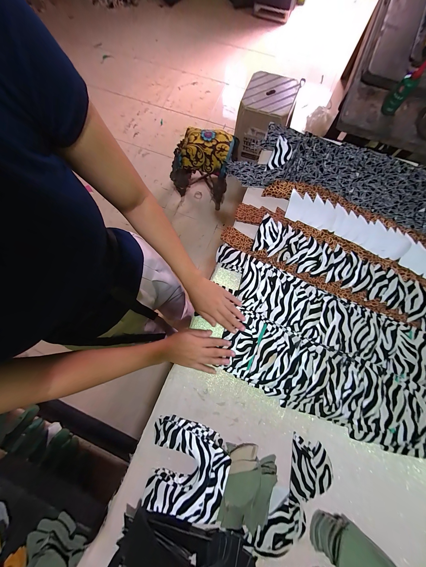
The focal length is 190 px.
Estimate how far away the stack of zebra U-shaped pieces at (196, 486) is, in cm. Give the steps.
Edges: (198, 422), (175, 518)
Actual size ~ 20.6 cm
Size in the image = sqrt((198 - 175)**2 + (518 - 422)**2) = 99 px
Distance from the camera = focal length * actual size / size in the image = 190 * 20.6 / 99 = 39.5 cm
